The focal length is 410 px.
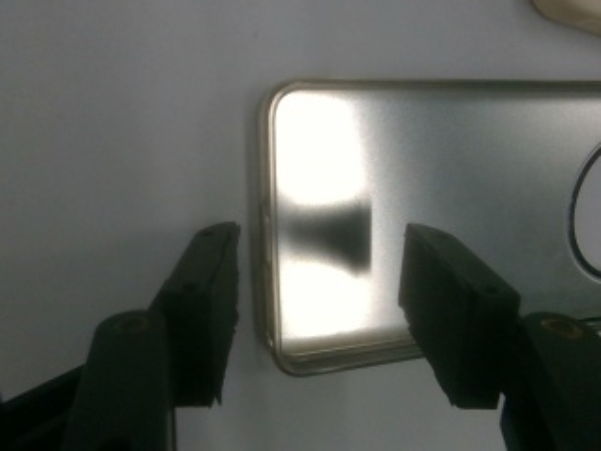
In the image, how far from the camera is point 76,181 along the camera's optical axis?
3.88 inches

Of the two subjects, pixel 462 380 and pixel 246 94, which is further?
pixel 246 94

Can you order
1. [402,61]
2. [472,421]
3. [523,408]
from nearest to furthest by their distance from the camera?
[523,408] → [402,61] → [472,421]

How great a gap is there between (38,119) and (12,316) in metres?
0.05

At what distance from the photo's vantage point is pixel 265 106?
0.11 m

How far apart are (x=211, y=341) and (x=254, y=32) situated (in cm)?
7.7

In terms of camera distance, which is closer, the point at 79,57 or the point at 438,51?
the point at 79,57

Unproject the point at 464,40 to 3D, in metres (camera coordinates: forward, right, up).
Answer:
(0.118, 0.047, 0.053)

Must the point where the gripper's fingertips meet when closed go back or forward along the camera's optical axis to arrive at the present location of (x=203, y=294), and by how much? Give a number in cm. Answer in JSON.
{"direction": "back", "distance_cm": 4.8}

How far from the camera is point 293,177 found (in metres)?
0.11

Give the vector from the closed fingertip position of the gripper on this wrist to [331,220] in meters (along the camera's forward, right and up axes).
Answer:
(0.006, 0.005, 0.008)

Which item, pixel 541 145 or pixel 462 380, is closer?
pixel 462 380

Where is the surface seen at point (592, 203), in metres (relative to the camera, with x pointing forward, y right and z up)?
(0.144, 0.100, 0.007)

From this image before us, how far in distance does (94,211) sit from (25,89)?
32mm

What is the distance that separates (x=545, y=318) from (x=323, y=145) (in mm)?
68

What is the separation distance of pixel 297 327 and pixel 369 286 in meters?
0.03

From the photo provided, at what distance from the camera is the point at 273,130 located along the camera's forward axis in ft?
0.36

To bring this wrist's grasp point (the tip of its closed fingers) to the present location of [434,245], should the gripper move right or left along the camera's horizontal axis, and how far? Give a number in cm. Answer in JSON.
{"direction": "right", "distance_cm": 2.4}

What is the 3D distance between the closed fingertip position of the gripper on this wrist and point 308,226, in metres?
0.008

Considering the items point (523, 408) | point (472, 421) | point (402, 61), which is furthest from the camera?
point (472, 421)

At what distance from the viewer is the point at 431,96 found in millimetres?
119

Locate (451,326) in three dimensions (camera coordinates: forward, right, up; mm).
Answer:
(75, 27, -18)

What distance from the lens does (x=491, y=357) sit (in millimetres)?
71

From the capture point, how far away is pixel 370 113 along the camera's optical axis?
115 mm

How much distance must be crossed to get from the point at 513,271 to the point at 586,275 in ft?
0.11

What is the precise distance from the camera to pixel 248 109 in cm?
10.6

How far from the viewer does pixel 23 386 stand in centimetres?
10.5
